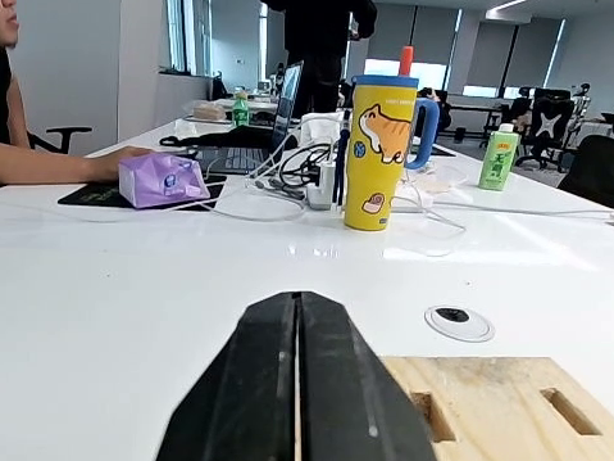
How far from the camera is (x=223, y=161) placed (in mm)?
988

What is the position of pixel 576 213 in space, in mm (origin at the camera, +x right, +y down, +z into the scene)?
(511, -29, 770)

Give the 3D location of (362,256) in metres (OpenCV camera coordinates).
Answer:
(0.070, 0.033, 0.492)

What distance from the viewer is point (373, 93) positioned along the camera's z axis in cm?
53.6

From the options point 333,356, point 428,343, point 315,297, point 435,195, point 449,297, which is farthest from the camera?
point 435,195

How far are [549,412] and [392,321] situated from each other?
143 mm

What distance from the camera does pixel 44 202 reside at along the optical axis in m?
0.60

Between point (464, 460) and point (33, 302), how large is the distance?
0.35 m

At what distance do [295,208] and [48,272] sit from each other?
388mm

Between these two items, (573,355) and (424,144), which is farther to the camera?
(424,144)

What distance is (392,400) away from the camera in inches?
2.35

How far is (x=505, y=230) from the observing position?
0.64 metres

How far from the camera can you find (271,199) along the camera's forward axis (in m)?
0.72

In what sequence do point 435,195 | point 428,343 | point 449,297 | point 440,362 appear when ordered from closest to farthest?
point 440,362 < point 428,343 < point 449,297 < point 435,195

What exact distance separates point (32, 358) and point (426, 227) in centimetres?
53.7

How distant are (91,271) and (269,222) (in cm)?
26.6

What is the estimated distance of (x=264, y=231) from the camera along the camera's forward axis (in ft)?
1.81

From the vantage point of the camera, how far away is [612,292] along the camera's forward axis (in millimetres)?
443

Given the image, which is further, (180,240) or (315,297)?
(180,240)

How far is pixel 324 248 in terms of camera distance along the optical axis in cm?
50.8

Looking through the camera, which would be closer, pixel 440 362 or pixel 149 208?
pixel 440 362

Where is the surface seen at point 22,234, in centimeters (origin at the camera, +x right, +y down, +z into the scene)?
(-35.1, 0.5, 46.9)

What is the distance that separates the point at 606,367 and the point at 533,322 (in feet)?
0.22
